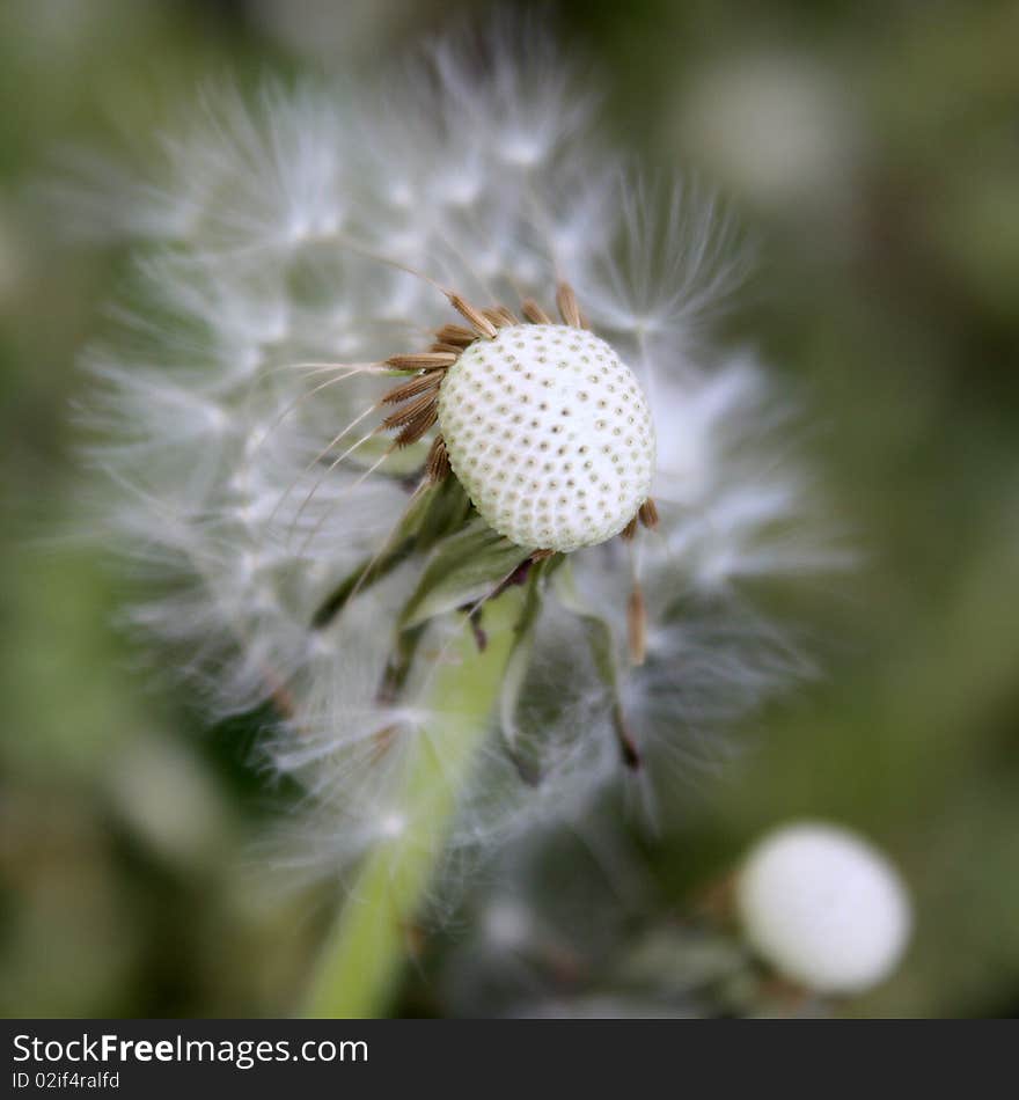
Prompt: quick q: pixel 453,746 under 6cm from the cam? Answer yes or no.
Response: no

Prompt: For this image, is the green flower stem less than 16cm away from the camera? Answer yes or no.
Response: yes

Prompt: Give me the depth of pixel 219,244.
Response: around 11.4cm

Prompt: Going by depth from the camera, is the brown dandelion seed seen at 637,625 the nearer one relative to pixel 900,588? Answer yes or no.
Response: yes

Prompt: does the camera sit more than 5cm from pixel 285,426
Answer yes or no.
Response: yes

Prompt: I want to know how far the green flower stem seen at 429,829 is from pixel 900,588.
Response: around 4.7cm

